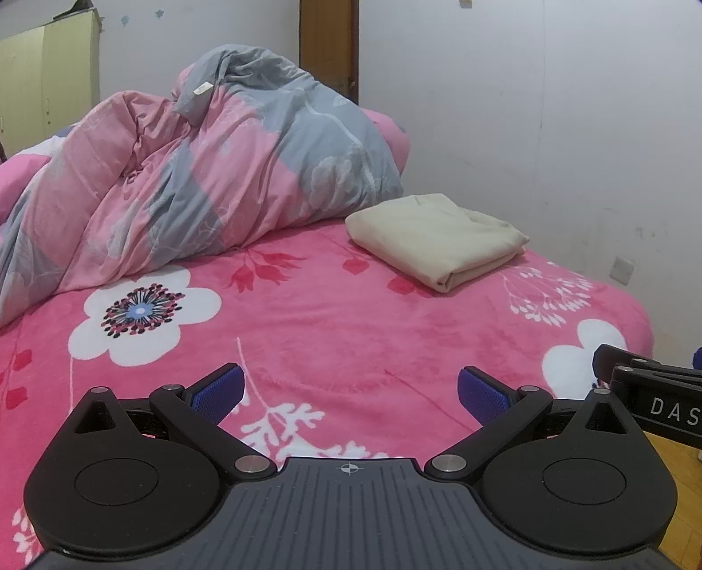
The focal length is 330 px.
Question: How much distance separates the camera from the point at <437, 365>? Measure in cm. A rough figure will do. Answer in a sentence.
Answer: The estimated depth of the point at <437, 365> from the camera is 32 centimetres.

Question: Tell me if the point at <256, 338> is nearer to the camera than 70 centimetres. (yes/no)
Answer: Yes.

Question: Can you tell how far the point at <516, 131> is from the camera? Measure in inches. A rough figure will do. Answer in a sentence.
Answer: The point at <516, 131> appears at a camera distance of 44 inches.

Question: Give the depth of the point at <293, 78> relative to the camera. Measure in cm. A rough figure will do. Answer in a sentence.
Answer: The point at <293, 78> appears at a camera distance of 70 centimetres.

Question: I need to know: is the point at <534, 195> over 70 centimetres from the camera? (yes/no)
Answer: Yes.

